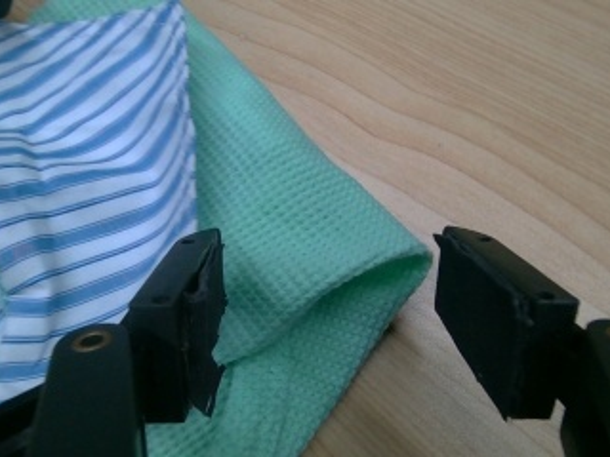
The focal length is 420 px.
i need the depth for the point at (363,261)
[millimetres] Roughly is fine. 103 mm
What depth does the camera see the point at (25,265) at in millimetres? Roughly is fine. 101 mm
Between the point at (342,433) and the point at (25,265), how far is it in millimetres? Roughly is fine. 92 mm
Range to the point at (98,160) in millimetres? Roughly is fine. 122 mm
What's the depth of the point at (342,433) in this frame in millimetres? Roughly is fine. 110 mm
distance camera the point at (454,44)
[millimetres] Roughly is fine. 171 mm
